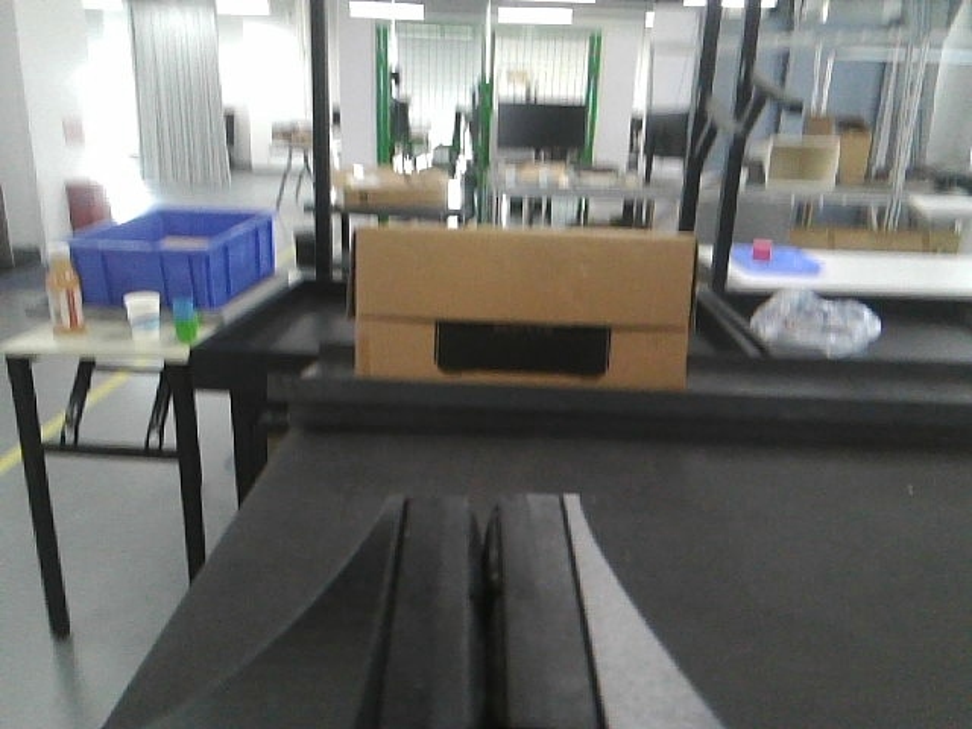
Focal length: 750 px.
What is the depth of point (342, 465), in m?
0.97
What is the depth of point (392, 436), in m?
1.05
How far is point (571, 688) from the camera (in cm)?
7.0
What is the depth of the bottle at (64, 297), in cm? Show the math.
Physical size ≈ 18.8 cm
Opposite edges: (59, 244), (68, 333)
Apparent size = √((68 − 59)² + (333 − 244)²) = 89 px
Distance = focal length × physical size ÷ apparent size = 750 × 18.8 ÷ 89 = 158.4 cm
